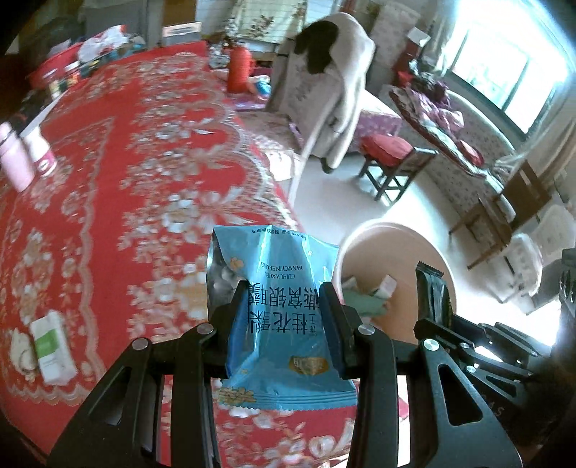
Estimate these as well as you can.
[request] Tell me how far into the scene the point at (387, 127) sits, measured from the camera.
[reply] It's 150.6cm away.
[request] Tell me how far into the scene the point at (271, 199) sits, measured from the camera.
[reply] It's 28.2cm away.
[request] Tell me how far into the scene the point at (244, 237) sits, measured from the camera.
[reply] It's 12.9cm away.
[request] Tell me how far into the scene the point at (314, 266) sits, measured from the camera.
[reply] It's 12.7cm away.
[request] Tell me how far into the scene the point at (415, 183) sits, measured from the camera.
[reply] It's 171.9cm away.
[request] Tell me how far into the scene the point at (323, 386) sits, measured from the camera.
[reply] It's 9.1cm away.
